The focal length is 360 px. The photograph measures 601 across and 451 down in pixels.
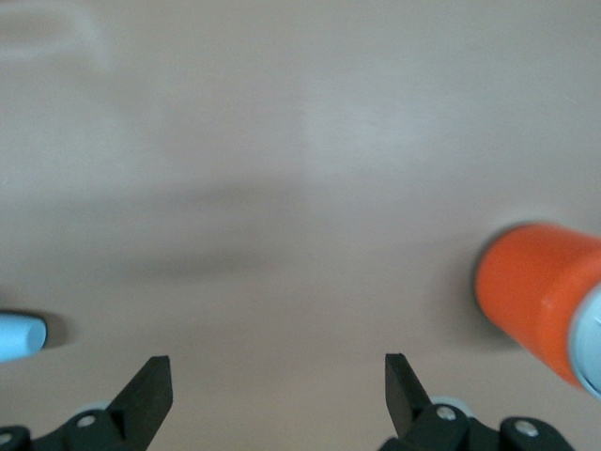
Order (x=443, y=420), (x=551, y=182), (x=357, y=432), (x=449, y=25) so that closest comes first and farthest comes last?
(x=443, y=420), (x=449, y=25), (x=551, y=182), (x=357, y=432)

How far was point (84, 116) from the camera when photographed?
1.726ft

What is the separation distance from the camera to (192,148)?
1.759ft

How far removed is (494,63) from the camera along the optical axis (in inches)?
20.15

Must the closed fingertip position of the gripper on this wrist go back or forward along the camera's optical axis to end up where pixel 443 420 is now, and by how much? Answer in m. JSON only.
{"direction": "back", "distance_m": 0.063}

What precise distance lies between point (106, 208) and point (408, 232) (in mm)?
467

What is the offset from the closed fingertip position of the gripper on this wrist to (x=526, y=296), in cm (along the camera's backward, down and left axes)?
(-28.7, 2.7, -29.0)

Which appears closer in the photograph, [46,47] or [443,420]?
[443,420]

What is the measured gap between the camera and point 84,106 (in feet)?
1.716

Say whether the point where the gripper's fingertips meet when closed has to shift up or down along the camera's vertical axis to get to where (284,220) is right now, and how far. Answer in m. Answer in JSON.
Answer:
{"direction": "up", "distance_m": 0.070}

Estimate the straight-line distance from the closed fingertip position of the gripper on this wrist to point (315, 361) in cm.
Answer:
47.3

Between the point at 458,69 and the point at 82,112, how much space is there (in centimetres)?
54.7

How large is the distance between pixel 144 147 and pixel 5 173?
217mm

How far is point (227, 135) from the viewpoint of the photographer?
532mm

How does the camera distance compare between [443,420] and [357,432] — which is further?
[357,432]

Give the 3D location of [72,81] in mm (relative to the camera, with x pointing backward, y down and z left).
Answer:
(-516, -209, 330)

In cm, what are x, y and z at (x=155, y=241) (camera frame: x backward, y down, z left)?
(-56.5, 2.2, 23.0)

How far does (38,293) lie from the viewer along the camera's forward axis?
58.2 centimetres

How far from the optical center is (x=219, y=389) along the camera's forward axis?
61.7 cm

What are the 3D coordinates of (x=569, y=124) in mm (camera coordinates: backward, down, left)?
(-528, -150, -391)

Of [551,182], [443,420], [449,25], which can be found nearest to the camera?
[443,420]

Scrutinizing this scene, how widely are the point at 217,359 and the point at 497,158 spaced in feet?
1.787

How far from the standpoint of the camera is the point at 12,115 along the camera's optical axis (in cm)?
52.5

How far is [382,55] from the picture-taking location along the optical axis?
0.510m

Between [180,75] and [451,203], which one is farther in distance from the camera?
[451,203]

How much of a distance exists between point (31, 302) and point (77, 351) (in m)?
0.109

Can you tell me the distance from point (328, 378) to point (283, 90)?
18.35 inches
